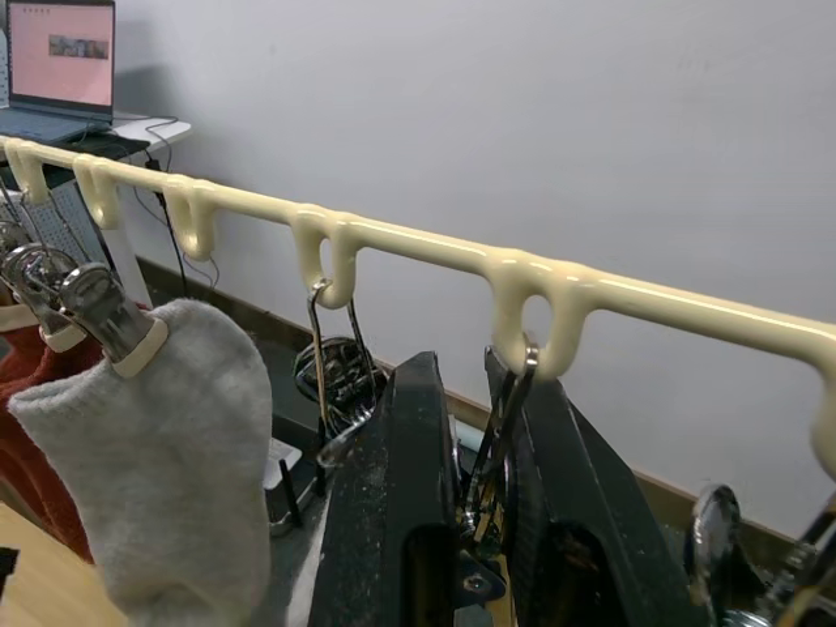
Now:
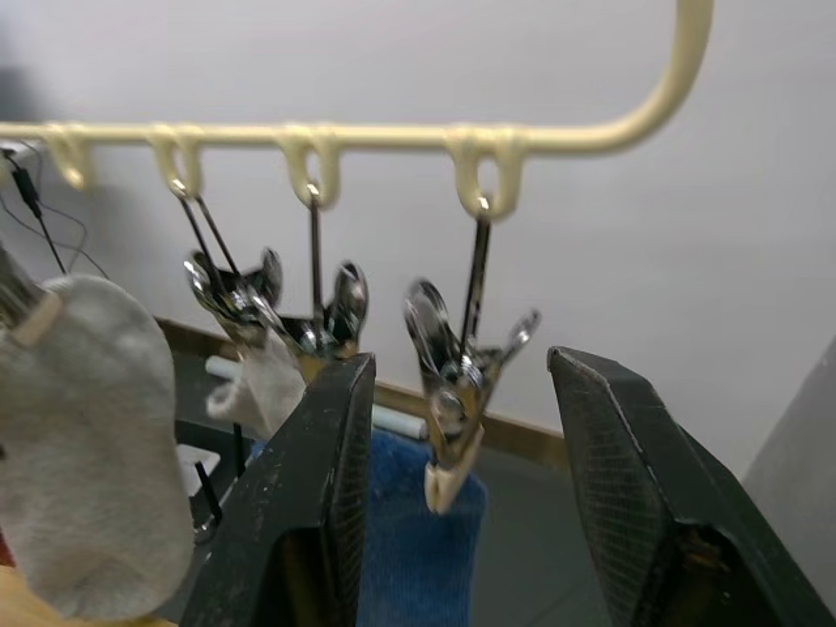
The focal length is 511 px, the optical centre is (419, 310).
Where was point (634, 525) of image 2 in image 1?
on the gripper
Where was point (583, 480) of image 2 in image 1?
on the gripper
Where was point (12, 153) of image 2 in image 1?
[148, 145]
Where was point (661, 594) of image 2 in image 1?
on the gripper
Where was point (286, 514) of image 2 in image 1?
on the gripper
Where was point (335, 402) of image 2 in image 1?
on the gripper
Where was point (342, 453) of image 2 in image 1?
on the gripper
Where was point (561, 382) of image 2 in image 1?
on the gripper
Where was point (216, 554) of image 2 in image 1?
on the gripper
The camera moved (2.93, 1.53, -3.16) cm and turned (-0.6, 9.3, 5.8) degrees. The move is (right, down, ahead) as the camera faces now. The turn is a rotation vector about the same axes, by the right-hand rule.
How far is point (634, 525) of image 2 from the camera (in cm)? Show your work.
In image 1: it moves with the camera, so can't triangulate
Depth ≈ 6.8 cm
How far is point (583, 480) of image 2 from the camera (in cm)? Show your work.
In image 1: it moves with the camera, so can't triangulate
Depth ≈ 8.8 cm
